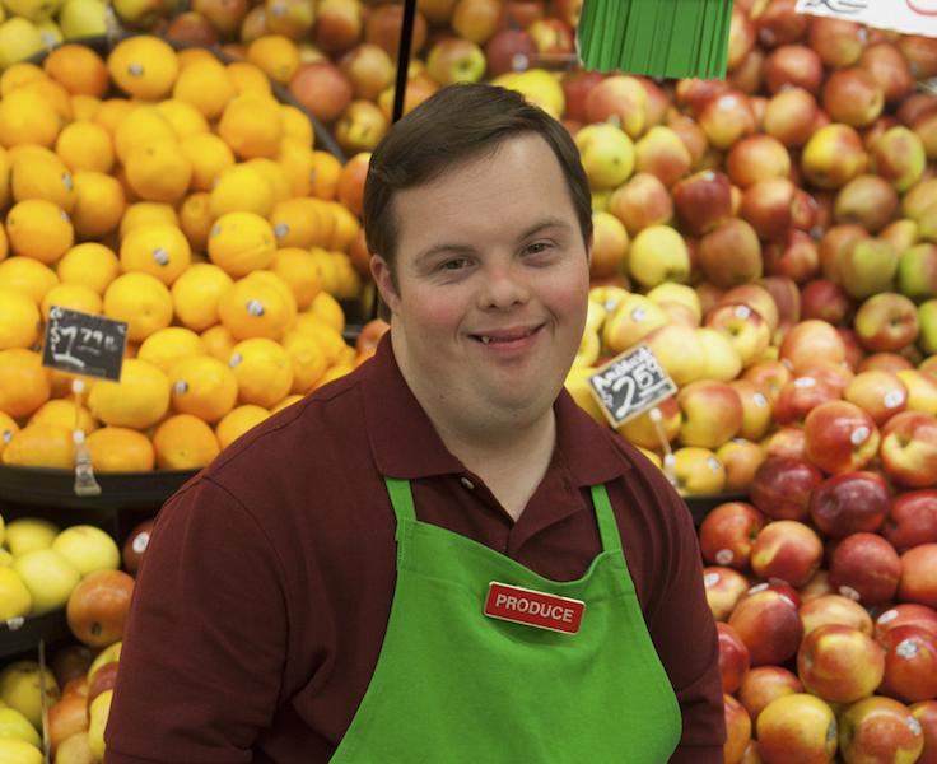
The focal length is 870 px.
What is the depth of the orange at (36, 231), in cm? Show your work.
Edge pixels: (7, 231), (74, 231)
True size ≈ 18.0 cm
Apparent size = 74 - 7 = 67 px
Depth = focal length * true size / apparent size = 870 * 18.0 / 67 = 233.7 cm
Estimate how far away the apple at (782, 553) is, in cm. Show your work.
Edge pixels: (751, 552), (823, 552)
True size ≈ 19.1 cm
Apparent size = 823 - 751 = 72 px
Depth = focal length * true size / apparent size = 870 * 19.1 / 72 = 230.8 cm
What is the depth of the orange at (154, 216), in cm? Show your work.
Edge pixels: (119, 229), (177, 215)
True size ≈ 17.6 cm
Apparent size = sqrt((177 - 119)^2 + (229 - 215)^2) = 60 px
Depth = focal length * true size / apparent size = 870 * 17.6 / 60 = 255.2 cm
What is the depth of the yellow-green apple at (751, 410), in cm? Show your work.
Edge pixels: (744, 379), (755, 440)
True size ≈ 19.5 cm
Apparent size = sqrt((755 - 744)^2 + (440 - 379)^2) = 62 px
Depth = focal length * true size / apparent size = 870 * 19.5 / 62 = 273.6 cm
